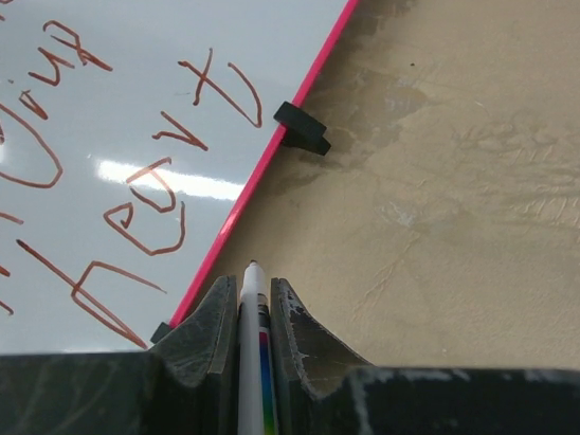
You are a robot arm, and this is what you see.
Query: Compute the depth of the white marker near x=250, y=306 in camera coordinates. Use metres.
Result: Depth: 0.123 m.
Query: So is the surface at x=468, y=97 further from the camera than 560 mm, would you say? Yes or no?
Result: No.
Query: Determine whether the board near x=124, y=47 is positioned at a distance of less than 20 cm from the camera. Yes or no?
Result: No.
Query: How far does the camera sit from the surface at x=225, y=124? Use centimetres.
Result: The surface at x=225, y=124 sits about 29.2 cm away.
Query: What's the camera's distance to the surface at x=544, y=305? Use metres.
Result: About 0.233 m from the camera.
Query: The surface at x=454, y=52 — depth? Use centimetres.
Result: It's 30.1 cm away.
